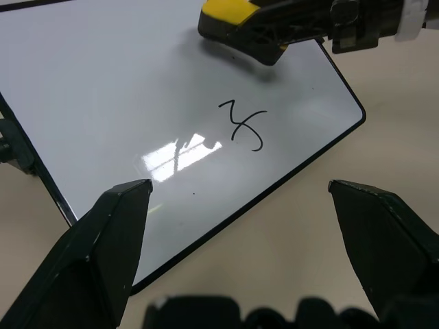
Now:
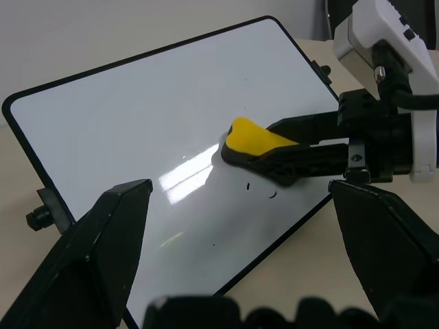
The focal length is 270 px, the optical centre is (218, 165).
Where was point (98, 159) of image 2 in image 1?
[68, 94]
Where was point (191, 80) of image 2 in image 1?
[177, 22]
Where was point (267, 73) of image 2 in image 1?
hidden
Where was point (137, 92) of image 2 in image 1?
[116, 27]
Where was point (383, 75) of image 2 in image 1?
out of view
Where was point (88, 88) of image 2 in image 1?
[59, 16]
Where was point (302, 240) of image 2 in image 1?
[287, 196]
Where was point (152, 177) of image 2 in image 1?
[129, 118]
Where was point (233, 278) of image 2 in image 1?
[213, 229]
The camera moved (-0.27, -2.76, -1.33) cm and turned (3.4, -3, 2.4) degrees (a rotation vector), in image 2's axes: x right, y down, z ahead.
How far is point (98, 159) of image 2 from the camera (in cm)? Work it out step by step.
Match in image 1: (68, 94)
Lens distortion: small
With the camera's turn undone = (68, 94) rotated by (-3.4, 3, -2.4) degrees = (85, 118)
Parallax in y = 118 − 159 = -41 px
Pixels from centre = 118 − 165 = -47 px
Depth = (focal length × move down − pixels from centre × move ahead) / parallax = (270 × (-2.76) − (-47) × (-1.33)) / (-41) = (-745.2 − 62.51) / (-41) = -807.71 / (-41) = 19.7 cm
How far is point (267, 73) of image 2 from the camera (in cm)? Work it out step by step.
Match in image 1: hidden, so can't triangulate
Depth by eye ≈ 27.1 cm
